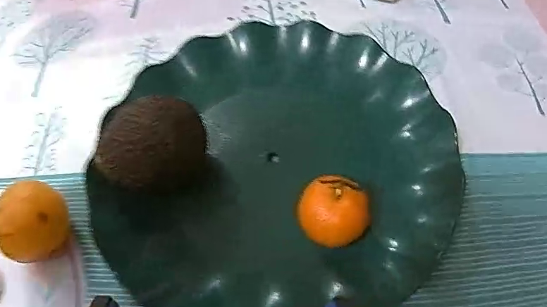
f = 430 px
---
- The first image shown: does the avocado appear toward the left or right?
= left
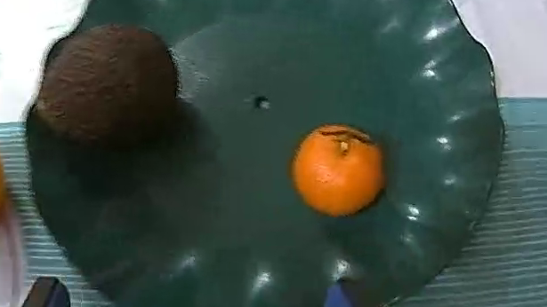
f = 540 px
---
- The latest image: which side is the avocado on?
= left
